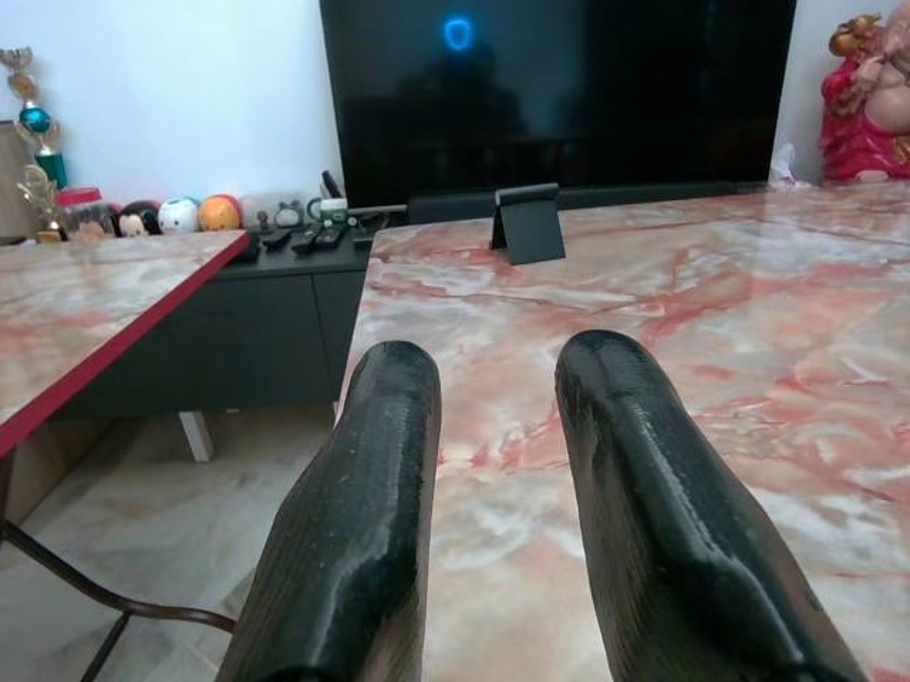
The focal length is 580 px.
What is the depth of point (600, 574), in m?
0.07
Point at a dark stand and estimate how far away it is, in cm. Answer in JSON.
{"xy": [14, 533], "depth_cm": 87.5}
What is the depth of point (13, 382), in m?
0.44
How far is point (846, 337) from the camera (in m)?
0.42
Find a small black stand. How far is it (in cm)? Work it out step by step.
Location: (526, 228)
Endpoints: (521, 188), (529, 261)
Span in pixels = √((529 - 521)² + (261 - 188)²) = 73 px
Real span ≈ 8.2 cm
Depth = focal length · real span / span in pixels = 580 · 8.2 / 73 = 65.2 cm
